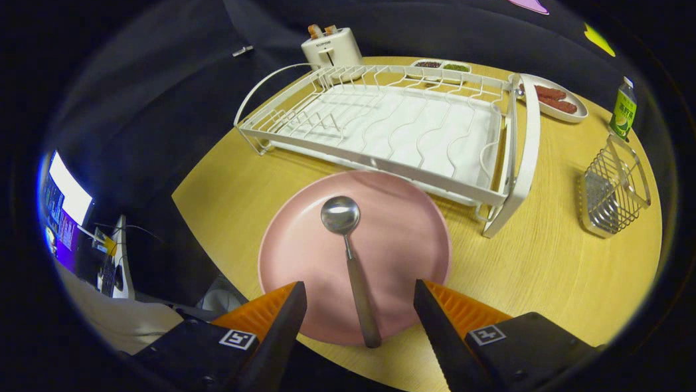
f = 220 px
dist the white dish rack at x=396, y=125 to the pink plate at x=303, y=245 in cm?
About 23.7cm apart.
how far away is the white dish rack at x=396, y=125 from the camera in this shot
Answer in cm.
31.2cm or so.
how far the spoon at x=350, y=266 from the spot at pixel x=247, y=334
Answer in cm.
Somewhere around 14.0cm.
